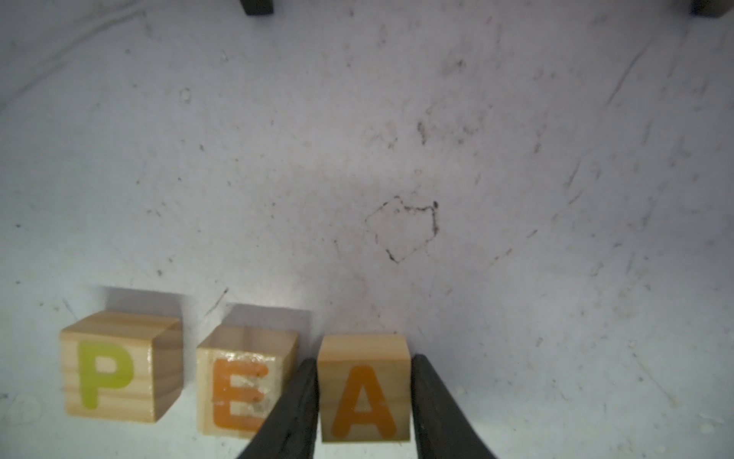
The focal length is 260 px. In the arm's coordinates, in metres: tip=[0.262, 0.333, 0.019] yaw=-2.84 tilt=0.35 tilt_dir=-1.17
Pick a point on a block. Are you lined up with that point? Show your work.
Block: pixel (363, 388)
Where the gripper would land: (364, 370)
Gap right in the image ≈ 0.000 m
Gap up in the image ≈ 0.003 m
Image right, in the arm's axes = (cos(yaw), sin(yaw)) = (cos(-2.84), sin(-2.84)) = (-0.955, -0.297)
Image up, in the arm's axes = (-sin(yaw), cos(yaw)) = (0.297, -0.955)
Move = gap right × image right + gap up × image up = 0.000 × (-0.955, -0.297) + 0.003 × (0.297, -0.955) = (0.001, -0.003) m
New position = tip + move = (0.262, 0.333) + (0.001, -0.003) = (0.263, 0.330) m
Length of the move = √(0.001² + (-0.003)²) = 0.003 m
Lined up (within 0.02 m)? 0.003 < 0.02, so yes
